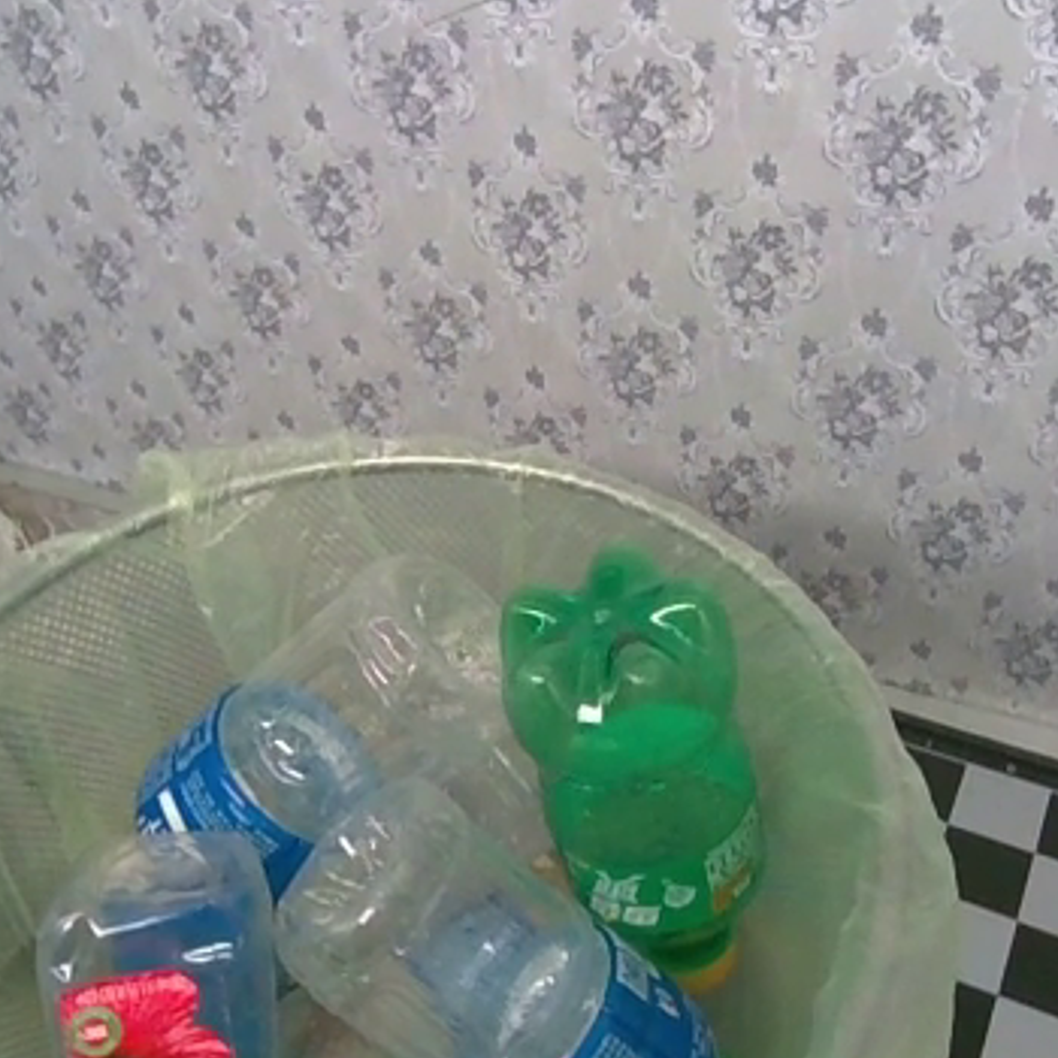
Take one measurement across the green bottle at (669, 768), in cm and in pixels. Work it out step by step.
Actual size ~ 5.7 cm
Opposite edges: (542, 788), (748, 756)
Apparent size = sqrt((748 - 542)**2 + (788 - 756)**2) = 208 px
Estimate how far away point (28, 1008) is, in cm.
32.6
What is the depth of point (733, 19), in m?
0.486
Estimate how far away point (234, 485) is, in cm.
36.1
